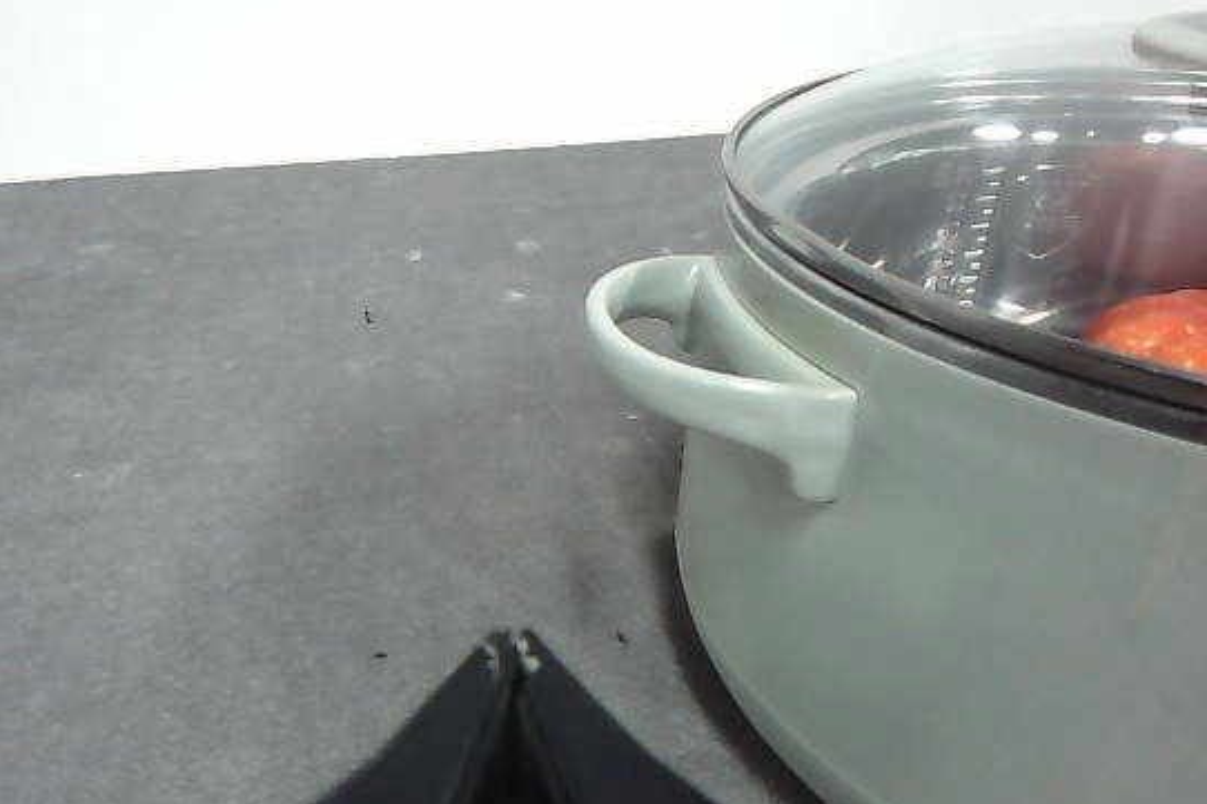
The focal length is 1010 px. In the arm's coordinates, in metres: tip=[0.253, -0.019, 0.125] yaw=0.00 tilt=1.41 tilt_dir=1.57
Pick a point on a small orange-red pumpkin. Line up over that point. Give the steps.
Small orange-red pumpkin: at (1161, 330)
Spot straight below the gripper: below the picture
Gap right in the picture ≈ 0.169 m
Gap up in the picture ≈ 0.143 m
Picture right, in the arm's axes = (cos(yaw), sin(yaw)) = (cos(0.00), sin(0.00)) = (1.000, 0.000)
Picture up, in the arm's axes = (-sin(yaw), cos(yaw)) = (0.000, 1.000)
Move = gap right * picture right + gap up * picture up = 0.169 * (1.000, 0.000) + 0.143 * (0.000, 1.000) = (0.169, 0.143) m
Target = tip + move = (0.253, -0.019) + (0.169, 0.143) = (0.422, 0.124) m
Length of the move = sqrt(0.169^2 + 0.143^2) = 0.221 m
Lined up to begin with (within 0.02 m)? 0.221 >= 0.02, so no
